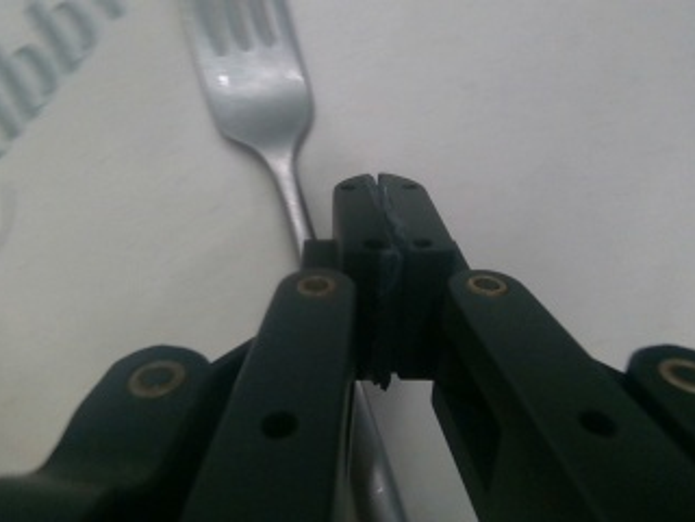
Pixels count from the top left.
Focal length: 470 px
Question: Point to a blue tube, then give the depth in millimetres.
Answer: not in the image

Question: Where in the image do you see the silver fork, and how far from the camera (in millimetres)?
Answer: <257, 88>, 113 millimetres

